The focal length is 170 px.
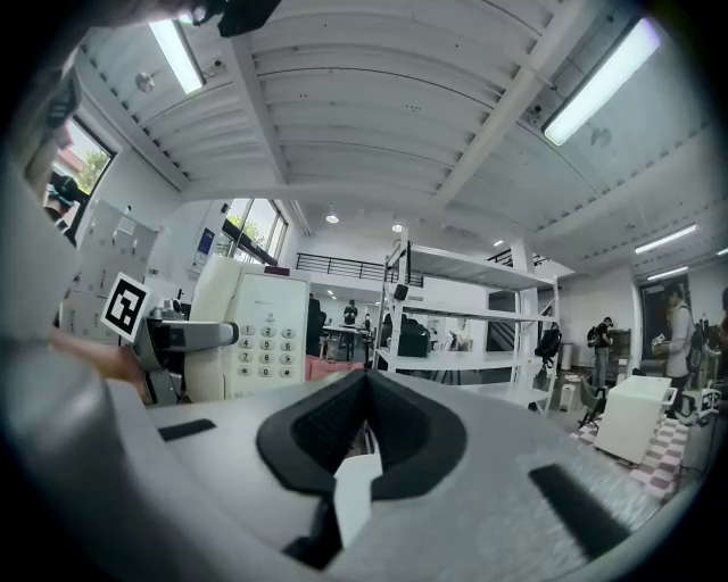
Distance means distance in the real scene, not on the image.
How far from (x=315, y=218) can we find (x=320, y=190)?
615.8 centimetres

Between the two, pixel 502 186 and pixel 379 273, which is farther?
pixel 379 273

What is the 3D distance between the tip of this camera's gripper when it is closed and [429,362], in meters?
1.229

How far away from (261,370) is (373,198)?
2.022 metres

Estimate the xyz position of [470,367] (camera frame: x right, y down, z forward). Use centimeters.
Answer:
(78.7, 62.1, 111.5)

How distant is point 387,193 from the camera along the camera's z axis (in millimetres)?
1887

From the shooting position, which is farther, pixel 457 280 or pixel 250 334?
pixel 457 280

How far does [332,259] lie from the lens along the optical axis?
24.878 feet

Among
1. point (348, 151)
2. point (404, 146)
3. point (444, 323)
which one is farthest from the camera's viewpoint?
point (444, 323)

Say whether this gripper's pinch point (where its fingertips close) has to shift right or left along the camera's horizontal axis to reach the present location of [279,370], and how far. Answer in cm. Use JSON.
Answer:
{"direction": "left", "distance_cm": 13.1}

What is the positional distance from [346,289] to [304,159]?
231.01 inches

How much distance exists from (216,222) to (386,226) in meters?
6.083

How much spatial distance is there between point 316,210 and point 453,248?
574.8cm

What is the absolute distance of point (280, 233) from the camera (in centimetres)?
663.3

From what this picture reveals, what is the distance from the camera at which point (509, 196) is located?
1.595 meters

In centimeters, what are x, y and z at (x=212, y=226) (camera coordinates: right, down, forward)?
(-309.7, -119.0, 265.1)

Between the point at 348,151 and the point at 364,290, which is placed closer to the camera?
the point at 348,151

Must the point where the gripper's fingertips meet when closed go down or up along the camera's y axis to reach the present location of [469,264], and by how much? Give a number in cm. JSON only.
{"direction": "up", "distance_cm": 24.0}

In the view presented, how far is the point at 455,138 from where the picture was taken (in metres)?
1.142

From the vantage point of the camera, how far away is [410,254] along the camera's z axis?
1.215 metres

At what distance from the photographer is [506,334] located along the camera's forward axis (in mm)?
4194

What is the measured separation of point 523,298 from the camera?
1862mm

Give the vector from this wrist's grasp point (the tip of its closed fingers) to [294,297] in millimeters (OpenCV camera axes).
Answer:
(-110, -35, 157)

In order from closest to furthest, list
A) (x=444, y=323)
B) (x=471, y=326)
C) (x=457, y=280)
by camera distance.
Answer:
(x=457, y=280), (x=471, y=326), (x=444, y=323)

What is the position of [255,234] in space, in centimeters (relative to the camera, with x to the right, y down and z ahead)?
(-358.2, -165.4, 484.9)

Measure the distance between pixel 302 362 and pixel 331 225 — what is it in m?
8.137

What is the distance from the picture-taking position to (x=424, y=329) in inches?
53.28
